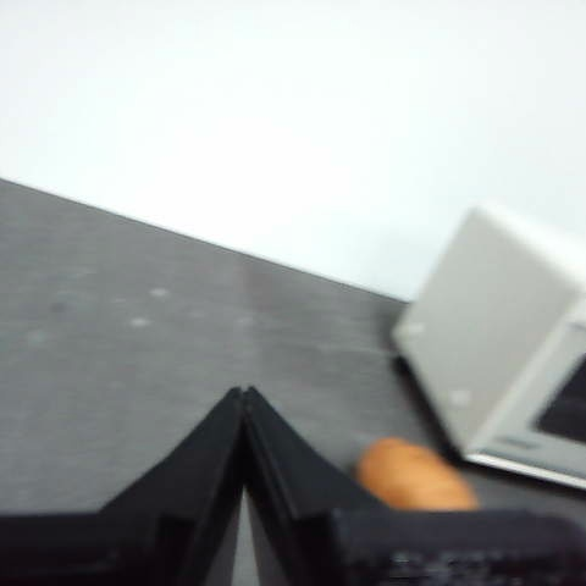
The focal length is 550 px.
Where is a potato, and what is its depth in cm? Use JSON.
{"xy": [415, 477], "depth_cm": 39.8}
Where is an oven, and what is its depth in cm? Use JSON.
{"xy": [520, 343], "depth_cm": 46.2}
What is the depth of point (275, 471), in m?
0.089
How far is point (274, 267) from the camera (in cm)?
78.9
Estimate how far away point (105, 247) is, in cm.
64.9
